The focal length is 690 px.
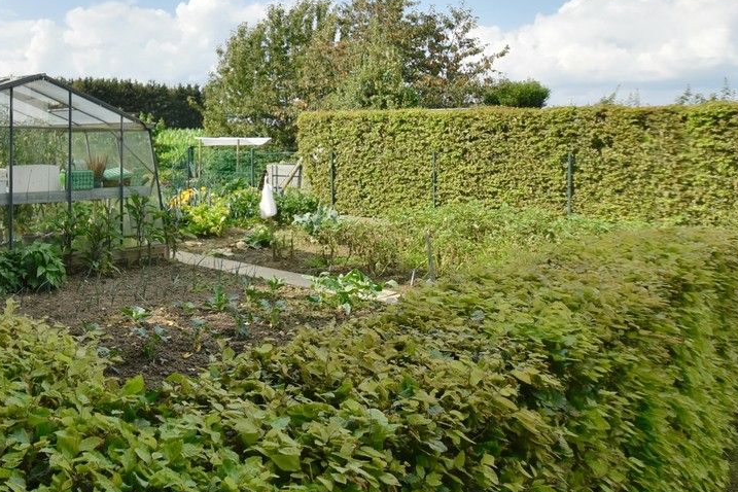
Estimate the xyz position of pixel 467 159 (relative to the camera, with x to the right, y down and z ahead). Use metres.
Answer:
(2.05, -1.98, 15.85)

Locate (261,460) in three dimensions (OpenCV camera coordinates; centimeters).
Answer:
(-28, 52, 178)

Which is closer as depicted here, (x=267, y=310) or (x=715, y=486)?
(x=715, y=486)

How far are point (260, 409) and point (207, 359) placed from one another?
9.19ft

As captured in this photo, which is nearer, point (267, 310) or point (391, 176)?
point (267, 310)

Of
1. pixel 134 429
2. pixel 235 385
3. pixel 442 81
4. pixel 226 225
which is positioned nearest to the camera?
pixel 134 429

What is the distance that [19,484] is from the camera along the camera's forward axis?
147 centimetres

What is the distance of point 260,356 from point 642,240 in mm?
4269

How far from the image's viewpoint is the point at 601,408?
9.34ft

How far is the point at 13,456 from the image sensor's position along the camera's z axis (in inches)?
64.3

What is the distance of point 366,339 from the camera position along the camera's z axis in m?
2.85

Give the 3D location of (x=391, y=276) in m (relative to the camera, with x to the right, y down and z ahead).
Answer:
(0.25, 0.40, 10.57)

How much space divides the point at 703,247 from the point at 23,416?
5.26 m

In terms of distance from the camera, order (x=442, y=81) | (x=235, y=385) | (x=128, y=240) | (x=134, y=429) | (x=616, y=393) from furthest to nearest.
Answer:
1. (x=442, y=81)
2. (x=128, y=240)
3. (x=616, y=393)
4. (x=235, y=385)
5. (x=134, y=429)

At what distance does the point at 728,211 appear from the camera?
13.0 m

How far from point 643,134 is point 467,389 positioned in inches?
488

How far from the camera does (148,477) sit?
5.25 feet

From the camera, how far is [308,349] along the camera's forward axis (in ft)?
8.60

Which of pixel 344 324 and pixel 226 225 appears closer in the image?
pixel 344 324

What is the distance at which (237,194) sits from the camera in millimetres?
15757

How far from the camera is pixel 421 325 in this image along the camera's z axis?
10.4 ft

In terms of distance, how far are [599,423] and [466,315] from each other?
0.74 m

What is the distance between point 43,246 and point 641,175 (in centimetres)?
1055
